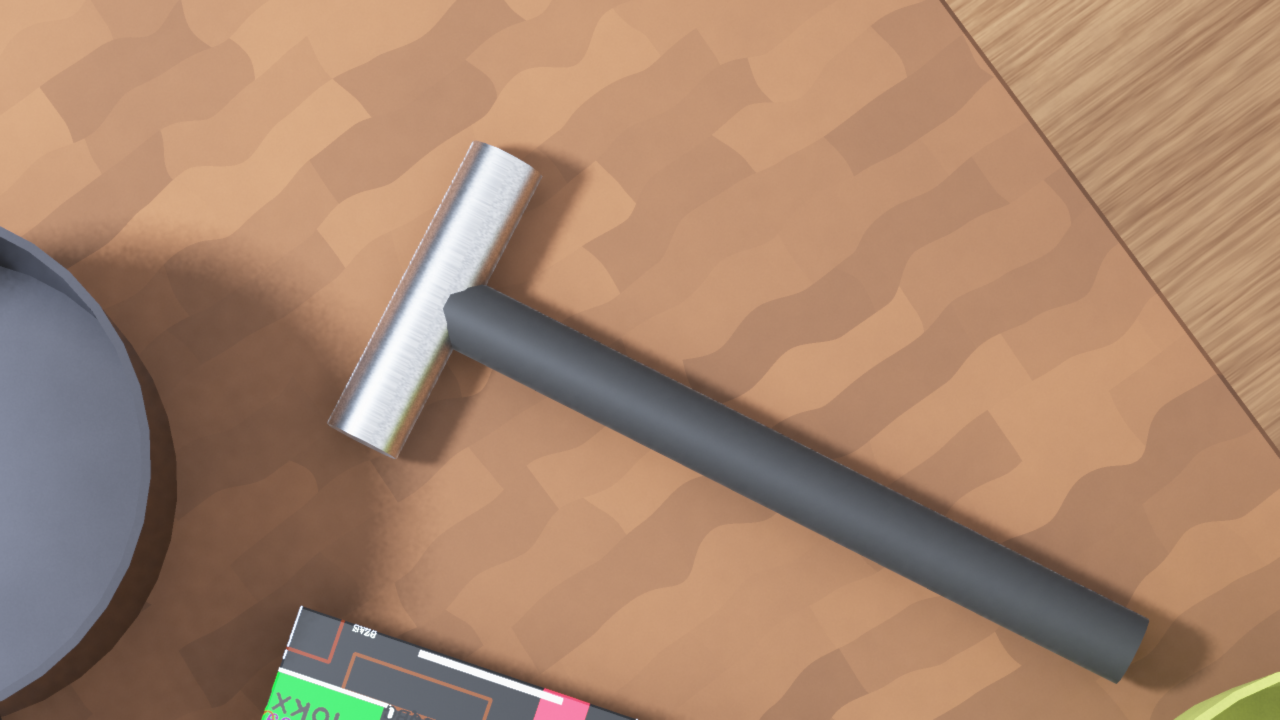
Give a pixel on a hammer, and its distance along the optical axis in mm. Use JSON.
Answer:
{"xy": [685, 426], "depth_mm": 1304}

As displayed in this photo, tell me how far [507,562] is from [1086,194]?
239 millimetres

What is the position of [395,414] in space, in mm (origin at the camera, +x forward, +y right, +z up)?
(1305, -83, -19)

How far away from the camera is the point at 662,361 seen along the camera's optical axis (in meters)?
1.332

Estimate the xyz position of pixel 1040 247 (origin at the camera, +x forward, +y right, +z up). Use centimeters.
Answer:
(133.7, 14.0, 3.9)

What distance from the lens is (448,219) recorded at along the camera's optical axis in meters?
1.313

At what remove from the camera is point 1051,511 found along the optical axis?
1.327 metres

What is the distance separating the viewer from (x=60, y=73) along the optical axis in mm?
1343

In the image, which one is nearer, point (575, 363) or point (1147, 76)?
point (575, 363)

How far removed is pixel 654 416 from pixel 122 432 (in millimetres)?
185

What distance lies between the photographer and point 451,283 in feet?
4.294

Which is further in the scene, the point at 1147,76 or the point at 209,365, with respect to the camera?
the point at 1147,76

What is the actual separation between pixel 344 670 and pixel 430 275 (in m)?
0.138

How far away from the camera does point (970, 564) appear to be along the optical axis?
4.263 feet

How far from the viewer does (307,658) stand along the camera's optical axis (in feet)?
4.225

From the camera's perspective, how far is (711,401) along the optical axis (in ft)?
4.303

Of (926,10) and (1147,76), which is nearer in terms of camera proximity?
(926,10)

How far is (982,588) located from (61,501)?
318 mm
